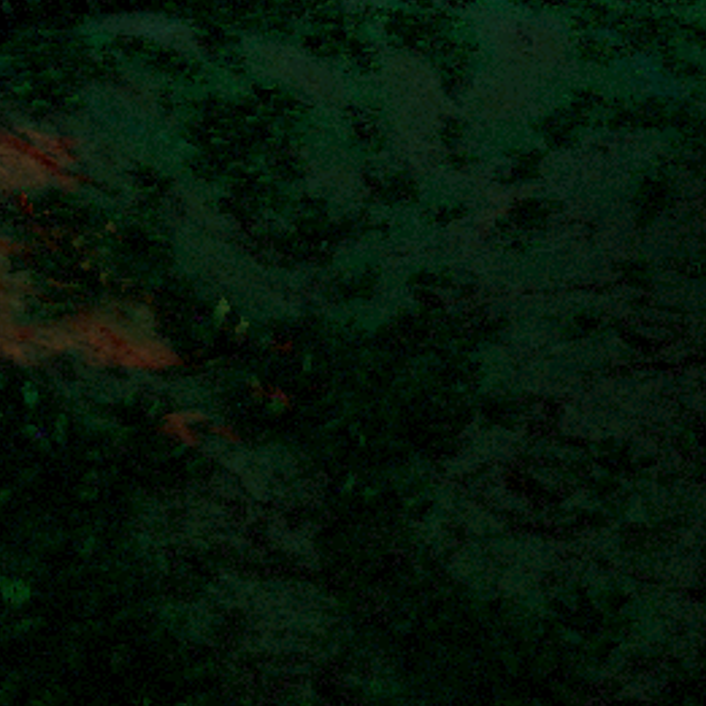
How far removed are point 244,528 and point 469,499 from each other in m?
2.13

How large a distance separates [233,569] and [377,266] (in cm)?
650

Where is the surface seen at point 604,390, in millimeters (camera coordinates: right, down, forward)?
(2858, 442, 9450)

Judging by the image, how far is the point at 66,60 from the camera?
45.9 ft

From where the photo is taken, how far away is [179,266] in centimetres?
1182

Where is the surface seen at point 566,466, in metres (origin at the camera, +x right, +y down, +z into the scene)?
(2.18, 1.16, 8.46)

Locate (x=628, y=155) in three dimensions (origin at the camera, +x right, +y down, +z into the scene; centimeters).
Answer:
(496, -344, 1531)

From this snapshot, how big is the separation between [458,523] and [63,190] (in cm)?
672

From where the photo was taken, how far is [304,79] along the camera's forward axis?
16.7 metres

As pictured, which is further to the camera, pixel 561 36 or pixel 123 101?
pixel 561 36

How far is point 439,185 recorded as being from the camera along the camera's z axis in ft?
50.3

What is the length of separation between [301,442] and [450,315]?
3.01 metres

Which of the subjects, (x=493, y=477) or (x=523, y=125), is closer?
(x=493, y=477)

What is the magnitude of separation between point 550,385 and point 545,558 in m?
2.77

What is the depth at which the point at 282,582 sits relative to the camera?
7.43 metres

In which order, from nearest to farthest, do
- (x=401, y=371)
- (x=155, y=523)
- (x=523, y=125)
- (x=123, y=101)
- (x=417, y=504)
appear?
(x=155, y=523)
(x=417, y=504)
(x=401, y=371)
(x=123, y=101)
(x=523, y=125)

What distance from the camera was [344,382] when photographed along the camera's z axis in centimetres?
1049

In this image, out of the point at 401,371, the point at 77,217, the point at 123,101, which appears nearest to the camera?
the point at 401,371

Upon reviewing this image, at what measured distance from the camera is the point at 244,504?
328 inches

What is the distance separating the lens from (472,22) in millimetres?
18961

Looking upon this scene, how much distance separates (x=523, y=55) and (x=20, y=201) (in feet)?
37.4

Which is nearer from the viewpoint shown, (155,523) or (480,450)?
(155,523)

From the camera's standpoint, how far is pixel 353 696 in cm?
627
